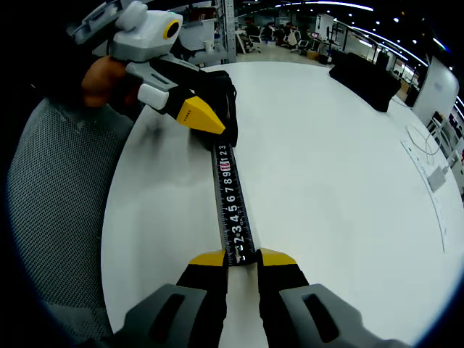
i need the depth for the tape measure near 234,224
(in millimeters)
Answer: roughly 125 mm
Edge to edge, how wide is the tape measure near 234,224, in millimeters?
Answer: roughly 24 mm
